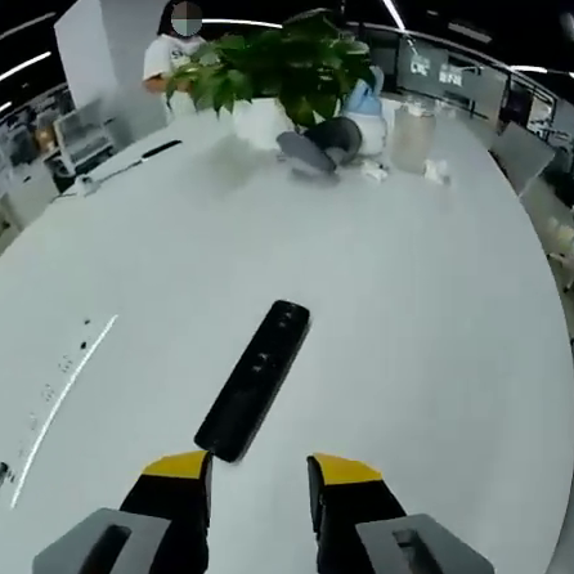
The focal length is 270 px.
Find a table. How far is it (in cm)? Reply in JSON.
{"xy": [418, 348], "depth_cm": 22.8}
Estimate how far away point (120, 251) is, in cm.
35.8
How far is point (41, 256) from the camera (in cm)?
40.1
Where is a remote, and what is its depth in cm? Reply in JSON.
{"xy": [254, 379], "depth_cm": 22.1}
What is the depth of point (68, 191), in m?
0.579
